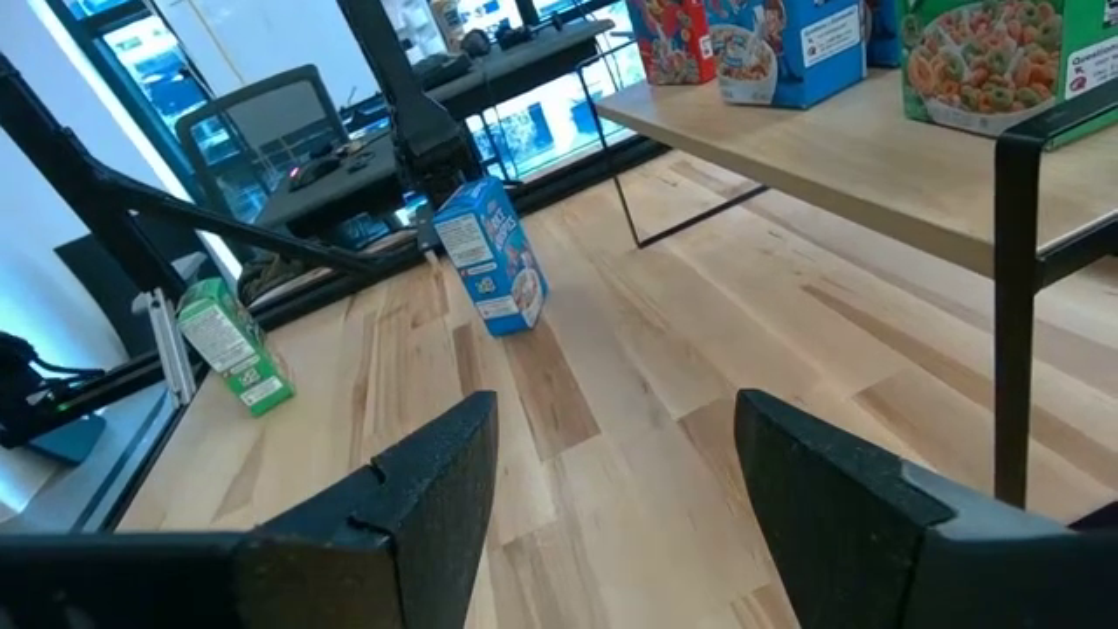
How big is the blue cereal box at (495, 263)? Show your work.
True span ≈ 13.1 cm
Edges: (460, 187), (525, 327)
Apparent span = √((525 - 460)² + (327 - 187)²) = 154 px
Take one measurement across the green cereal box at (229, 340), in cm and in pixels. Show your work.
True span ≈ 13.2 cm
Edges: (188, 290), (279, 401)
Apparent span = √((279 - 188)² + (401 - 290)²) = 144 px
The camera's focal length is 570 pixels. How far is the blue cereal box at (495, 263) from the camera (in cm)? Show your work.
Depth = focal length · true span / apparent span = 570 · 13.1 / 154 = 48.5 cm
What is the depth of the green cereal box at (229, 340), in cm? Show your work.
Depth = focal length · true span / apparent span = 570 · 13.2 / 144 = 52.2 cm
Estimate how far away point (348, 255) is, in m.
0.739
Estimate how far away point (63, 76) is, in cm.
293.8
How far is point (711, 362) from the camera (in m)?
0.387
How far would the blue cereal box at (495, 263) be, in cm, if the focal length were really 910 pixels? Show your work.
Depth = focal length · true span / apparent span = 910 · 13.1 / 154 = 77.4 cm
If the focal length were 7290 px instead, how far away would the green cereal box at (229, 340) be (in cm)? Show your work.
Depth = focal length · true span / apparent span = 7290 · 13.2 / 144 = 668.2 cm
